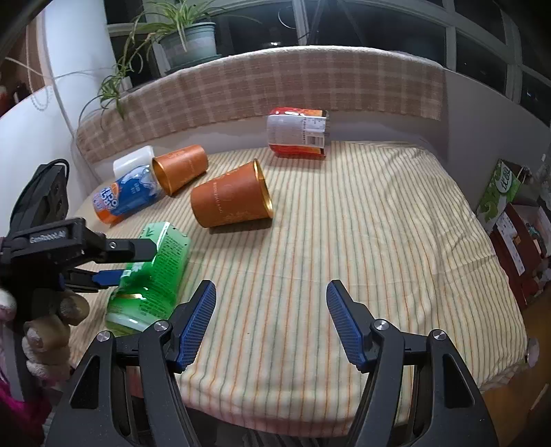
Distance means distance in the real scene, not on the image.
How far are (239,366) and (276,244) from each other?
0.131m

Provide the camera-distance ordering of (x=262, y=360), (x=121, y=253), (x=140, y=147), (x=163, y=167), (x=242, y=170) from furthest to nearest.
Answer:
(x=140, y=147), (x=163, y=167), (x=242, y=170), (x=262, y=360), (x=121, y=253)

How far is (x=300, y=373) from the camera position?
0.446 ft

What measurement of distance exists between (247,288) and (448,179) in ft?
1.166

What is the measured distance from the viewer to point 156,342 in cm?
6.1

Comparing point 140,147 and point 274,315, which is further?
point 140,147

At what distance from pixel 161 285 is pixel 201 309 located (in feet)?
0.296

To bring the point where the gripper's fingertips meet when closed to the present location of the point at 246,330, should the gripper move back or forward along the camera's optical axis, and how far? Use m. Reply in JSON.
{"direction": "forward", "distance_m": 0.039}

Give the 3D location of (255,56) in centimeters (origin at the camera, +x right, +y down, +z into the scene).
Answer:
(-2.9, -29.9, 27.7)

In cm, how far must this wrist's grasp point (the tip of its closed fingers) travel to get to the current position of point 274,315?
6.1

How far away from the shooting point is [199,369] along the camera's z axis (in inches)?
5.74

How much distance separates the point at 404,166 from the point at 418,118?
15.9 cm

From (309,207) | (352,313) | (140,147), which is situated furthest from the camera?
(140,147)

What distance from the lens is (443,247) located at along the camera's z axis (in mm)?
181

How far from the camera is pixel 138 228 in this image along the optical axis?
288 mm

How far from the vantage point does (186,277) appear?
0.707 ft

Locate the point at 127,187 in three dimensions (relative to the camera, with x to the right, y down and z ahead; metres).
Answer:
(-0.237, -0.067, 0.286)

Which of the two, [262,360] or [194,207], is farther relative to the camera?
[194,207]

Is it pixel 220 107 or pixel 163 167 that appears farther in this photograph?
pixel 220 107

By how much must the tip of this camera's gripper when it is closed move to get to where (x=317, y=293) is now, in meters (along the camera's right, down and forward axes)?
(0.041, 0.023, 0.054)

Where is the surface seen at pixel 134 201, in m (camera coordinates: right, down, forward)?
(-0.231, -0.046, 0.302)

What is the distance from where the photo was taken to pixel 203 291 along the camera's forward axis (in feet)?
0.336

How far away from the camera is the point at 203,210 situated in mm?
225

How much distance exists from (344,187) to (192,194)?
198 mm

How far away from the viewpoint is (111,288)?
0.213 metres

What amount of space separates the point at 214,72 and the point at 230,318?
393 mm

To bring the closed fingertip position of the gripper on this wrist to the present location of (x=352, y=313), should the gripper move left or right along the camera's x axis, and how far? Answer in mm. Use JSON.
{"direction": "right", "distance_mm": 34}
